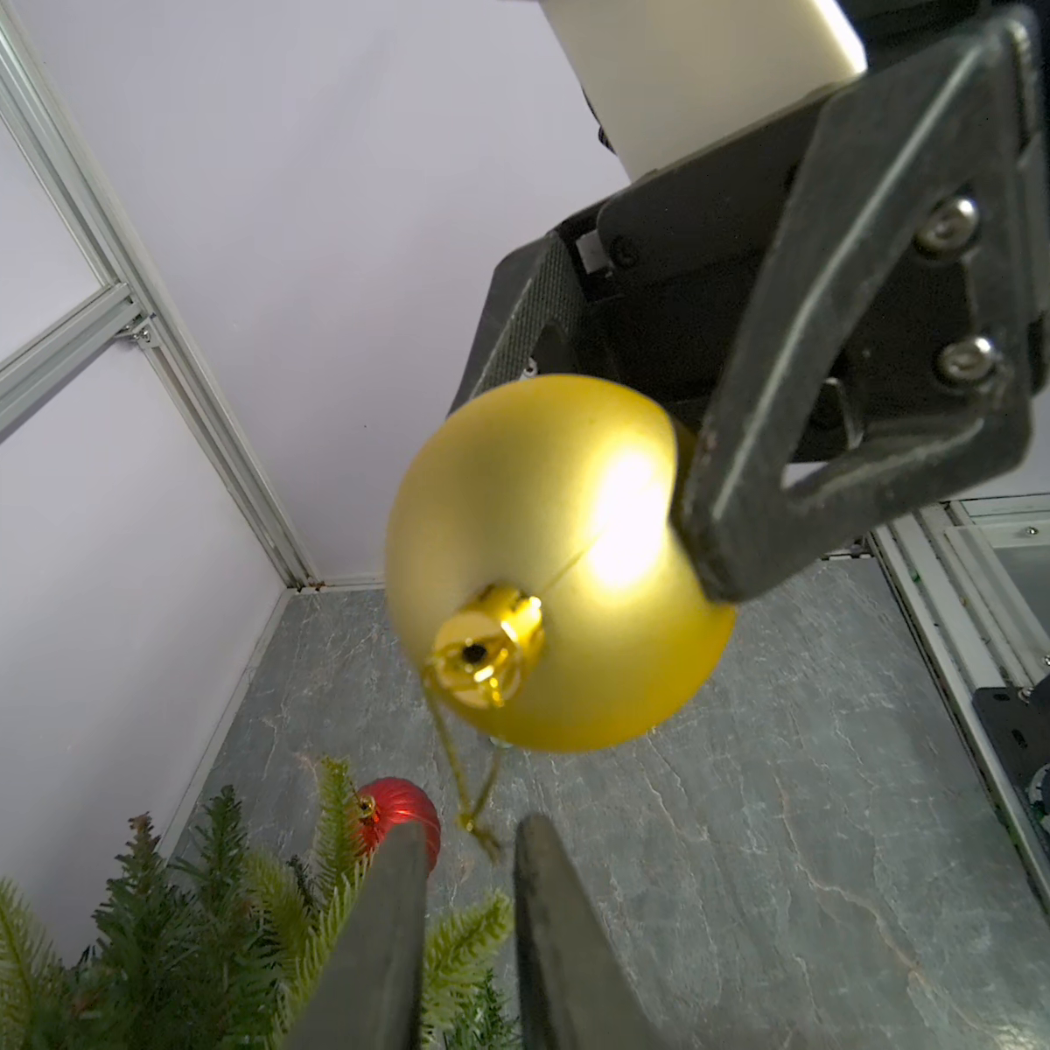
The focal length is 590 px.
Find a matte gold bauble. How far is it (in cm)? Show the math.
Location: (563, 632)
Opposite edges: (390, 609), (677, 533)
Size in the image = √((677 − 390)² + (609 − 533)²) = 297 px
True size ≈ 3.8 cm
Distance = focal length × true size ÷ size in the image = 590 × 3.8 ÷ 297 = 7.5 cm
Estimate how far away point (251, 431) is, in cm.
73.7
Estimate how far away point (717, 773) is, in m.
0.502
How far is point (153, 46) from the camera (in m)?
0.508
